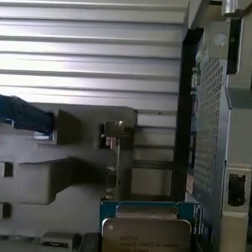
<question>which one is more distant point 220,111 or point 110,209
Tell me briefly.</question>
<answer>Point 220,111 is further away.</answer>
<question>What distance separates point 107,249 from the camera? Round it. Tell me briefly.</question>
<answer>5 inches.</answer>
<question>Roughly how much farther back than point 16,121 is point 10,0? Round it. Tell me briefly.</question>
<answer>Close to 6 inches.</answer>
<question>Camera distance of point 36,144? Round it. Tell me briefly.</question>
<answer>Around 14 inches.</answer>
